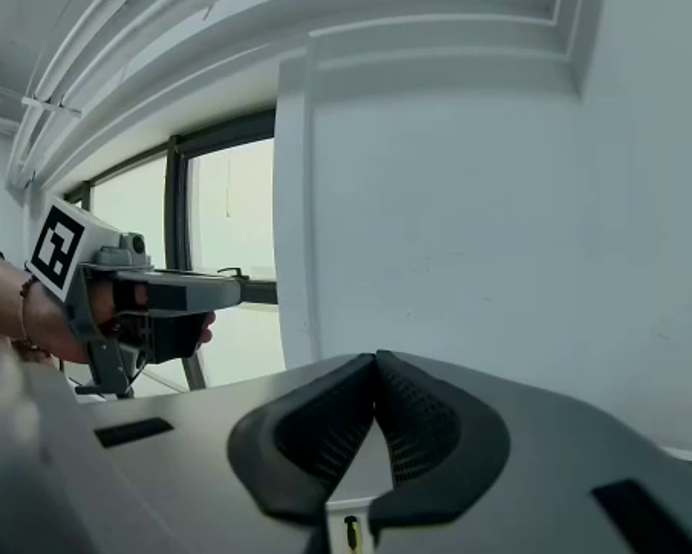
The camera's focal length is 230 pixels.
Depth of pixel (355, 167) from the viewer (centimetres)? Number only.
65.0
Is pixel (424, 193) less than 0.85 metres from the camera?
yes
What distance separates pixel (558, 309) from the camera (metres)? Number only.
0.541
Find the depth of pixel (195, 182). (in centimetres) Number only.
120.2
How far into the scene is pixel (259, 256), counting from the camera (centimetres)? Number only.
114.3
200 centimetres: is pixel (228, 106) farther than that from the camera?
no
